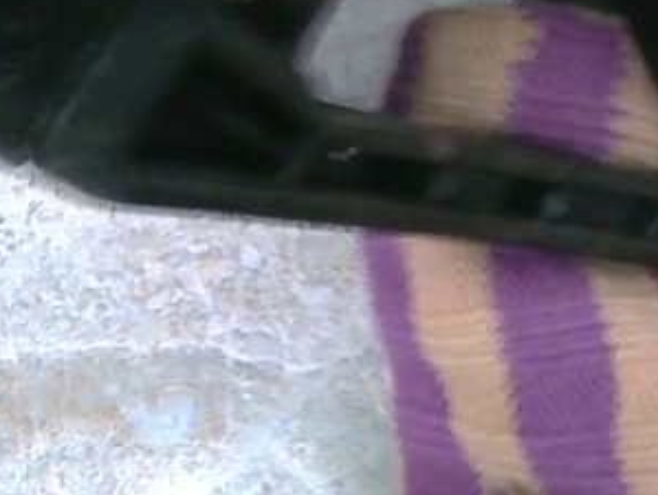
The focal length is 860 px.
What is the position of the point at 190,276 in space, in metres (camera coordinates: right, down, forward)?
(-0.024, 0.005, 0.147)

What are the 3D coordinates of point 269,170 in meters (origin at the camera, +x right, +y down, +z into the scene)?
(-0.004, -0.005, 0.061)

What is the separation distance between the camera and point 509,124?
0.282 feet

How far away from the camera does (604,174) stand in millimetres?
82

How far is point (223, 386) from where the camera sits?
0.14 meters

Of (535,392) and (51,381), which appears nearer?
(535,392)

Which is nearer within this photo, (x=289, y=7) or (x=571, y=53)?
(x=289, y=7)

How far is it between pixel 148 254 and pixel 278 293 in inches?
1.10

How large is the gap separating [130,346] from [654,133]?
9.5 cm

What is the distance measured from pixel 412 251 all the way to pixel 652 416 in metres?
0.03

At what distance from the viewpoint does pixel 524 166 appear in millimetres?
75

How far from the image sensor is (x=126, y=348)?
148 mm

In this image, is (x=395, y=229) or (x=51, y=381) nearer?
(x=395, y=229)

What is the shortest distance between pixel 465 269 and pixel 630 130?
0.070ft

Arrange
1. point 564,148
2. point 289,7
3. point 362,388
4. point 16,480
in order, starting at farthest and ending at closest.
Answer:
point 16,480 > point 362,388 > point 564,148 > point 289,7

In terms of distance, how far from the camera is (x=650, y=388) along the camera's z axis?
8.7 centimetres

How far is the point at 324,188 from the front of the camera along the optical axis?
0.209ft

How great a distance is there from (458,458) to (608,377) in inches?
0.83

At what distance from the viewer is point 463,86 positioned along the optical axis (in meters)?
0.09

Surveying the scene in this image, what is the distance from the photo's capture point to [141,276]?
0.15 meters

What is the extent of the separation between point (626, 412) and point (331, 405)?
0.171ft

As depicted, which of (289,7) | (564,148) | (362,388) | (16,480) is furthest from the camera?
(16,480)

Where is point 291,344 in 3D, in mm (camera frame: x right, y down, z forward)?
(-6, 15, 136)
